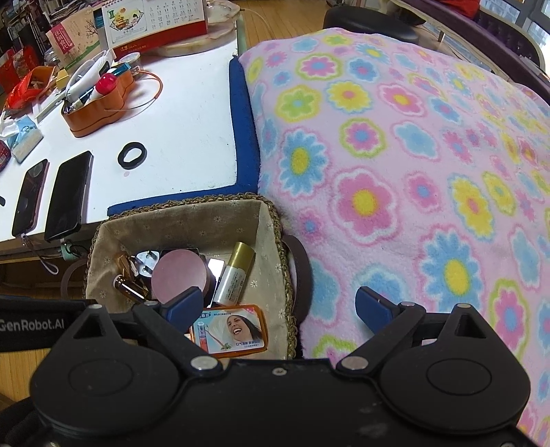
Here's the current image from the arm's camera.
Query: Let me know the depth of pixel (278, 324). Reply in plain English.
Result: Roughly 22.7 cm from the viewpoint.
Query: How far does the camera sit from pixel (227, 135)? Reply in plain English.
Result: It's roughly 35.9 cm from the lens.
Query: From where this photo was taken, how far away is pixel (284, 348)? Reply in plain English.
Result: It's roughly 20.8 cm from the lens.
Query: Say how much deeper pixel (278, 155) sits than pixel (405, 179). Reply in plain English.
Result: About 7.4 cm further away.
Query: From the camera, how far is pixel (383, 185)? Reply in plain English.
Result: The depth is 21.1 cm.
Query: Could you check if pixel (270, 151) is closer to the camera than 20 cm? Return a boolean.
Result: False
